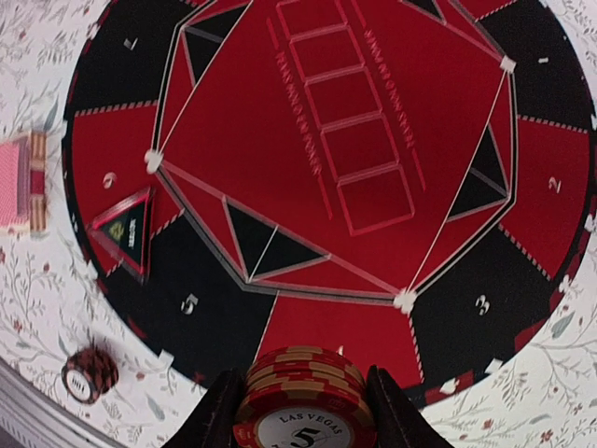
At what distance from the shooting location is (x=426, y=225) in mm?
208

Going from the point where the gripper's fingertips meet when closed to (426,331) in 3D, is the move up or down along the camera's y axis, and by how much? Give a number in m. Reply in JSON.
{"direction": "down", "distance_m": 0.028}

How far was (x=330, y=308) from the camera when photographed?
0.213 meters

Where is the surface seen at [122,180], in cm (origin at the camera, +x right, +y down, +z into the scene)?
(-13.7, -3.2, 21.8)

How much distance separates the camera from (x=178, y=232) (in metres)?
0.217

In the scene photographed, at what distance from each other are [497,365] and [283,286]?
189mm

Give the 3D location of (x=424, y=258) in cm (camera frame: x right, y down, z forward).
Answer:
(8.6, 2.5, 20.9)

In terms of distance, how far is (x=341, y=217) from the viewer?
21.1 centimetres

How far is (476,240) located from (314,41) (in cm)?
18.6

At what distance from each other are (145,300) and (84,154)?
0.131 meters

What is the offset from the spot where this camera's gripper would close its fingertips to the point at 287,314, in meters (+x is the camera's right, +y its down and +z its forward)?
(-0.010, 0.011, 0.122)

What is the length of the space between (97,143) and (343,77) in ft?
0.655

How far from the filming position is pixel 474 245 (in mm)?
207

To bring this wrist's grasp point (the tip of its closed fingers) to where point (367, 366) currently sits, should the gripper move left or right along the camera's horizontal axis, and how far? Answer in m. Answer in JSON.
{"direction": "right", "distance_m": 0.048}

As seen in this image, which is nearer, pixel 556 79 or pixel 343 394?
pixel 343 394

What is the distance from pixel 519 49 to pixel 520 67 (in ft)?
0.059

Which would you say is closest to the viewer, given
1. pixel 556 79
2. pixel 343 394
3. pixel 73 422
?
pixel 343 394

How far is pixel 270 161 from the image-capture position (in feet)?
0.694

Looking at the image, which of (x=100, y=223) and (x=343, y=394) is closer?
(x=343, y=394)

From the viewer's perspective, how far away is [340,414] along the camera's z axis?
0.071 metres

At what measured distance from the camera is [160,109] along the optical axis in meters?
0.214

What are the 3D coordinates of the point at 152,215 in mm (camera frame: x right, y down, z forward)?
(-109, -5, 217)

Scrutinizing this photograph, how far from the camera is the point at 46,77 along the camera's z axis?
221 mm

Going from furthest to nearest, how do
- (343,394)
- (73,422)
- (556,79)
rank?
(73,422) > (556,79) > (343,394)

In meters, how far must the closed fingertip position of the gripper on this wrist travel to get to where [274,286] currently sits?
0.123

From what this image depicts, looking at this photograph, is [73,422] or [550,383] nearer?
[550,383]

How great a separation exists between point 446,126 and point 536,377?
23.6cm
